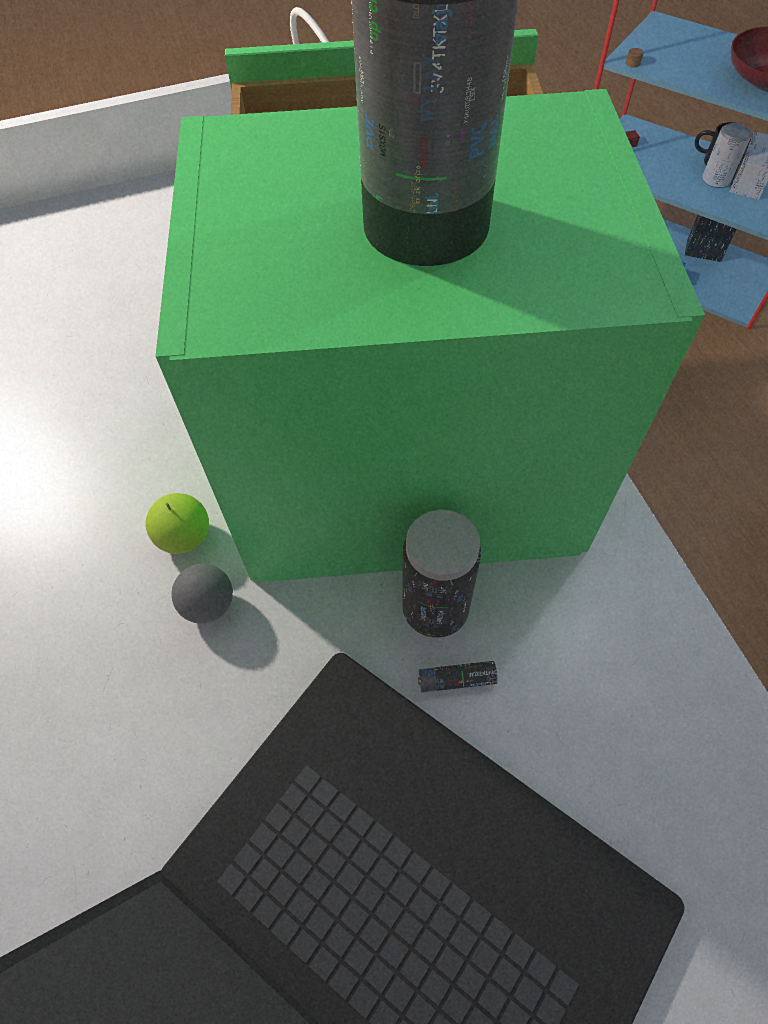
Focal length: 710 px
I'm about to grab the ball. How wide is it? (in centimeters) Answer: Probably around 5.4 centimeters.
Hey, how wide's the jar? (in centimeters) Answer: roughly 6.0 centimeters
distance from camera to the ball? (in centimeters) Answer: Around 64.7 centimeters.
